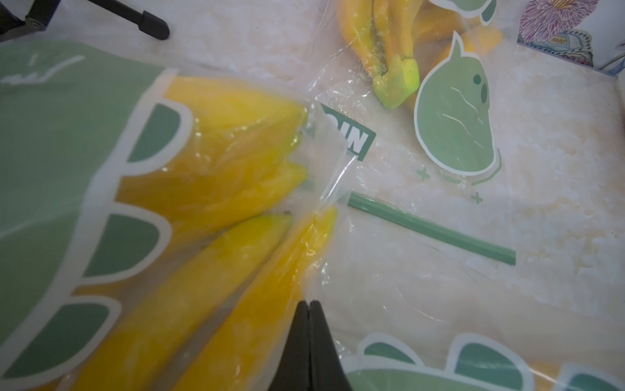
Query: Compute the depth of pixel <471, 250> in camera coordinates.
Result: Roughly 198 mm
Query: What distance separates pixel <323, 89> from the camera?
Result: Roughly 219 mm
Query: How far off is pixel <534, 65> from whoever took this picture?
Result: Roughly 299 mm
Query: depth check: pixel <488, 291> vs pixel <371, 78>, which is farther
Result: Pixel <371, 78>
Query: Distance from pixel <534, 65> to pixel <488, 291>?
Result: Roughly 306 mm
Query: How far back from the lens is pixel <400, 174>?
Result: Roughly 207 mm
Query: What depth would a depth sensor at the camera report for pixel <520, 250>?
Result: Roughly 208 mm
